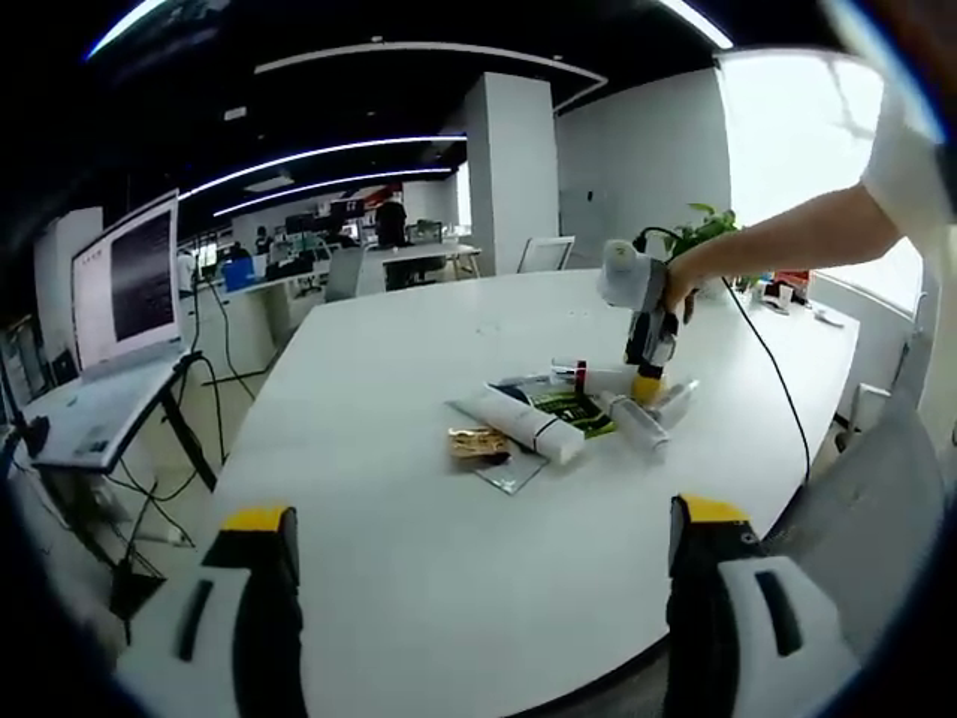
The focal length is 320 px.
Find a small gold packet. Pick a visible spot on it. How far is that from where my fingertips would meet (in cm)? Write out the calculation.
Where the fingertips would meet: pixel (478, 479), depth ~ 12.4 cm
Small gold packet: pixel (467, 442), depth ~ 33.0 cm
Forward = object depth - fingertip depth = 33.0 - 12.4 = 20.6 cm
Right of the fingertips ~ -1.6 cm
Down from the fingertips ~ 3.9 cm
Total distance = sqrt(forward**2 + right**2 + down**2) = sqrt(20.6**2 + (-1.6)**2 + 3.9**2) = 21.0 cm
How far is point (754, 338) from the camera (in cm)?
56.0
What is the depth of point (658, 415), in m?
0.323
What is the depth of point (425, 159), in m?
5.155
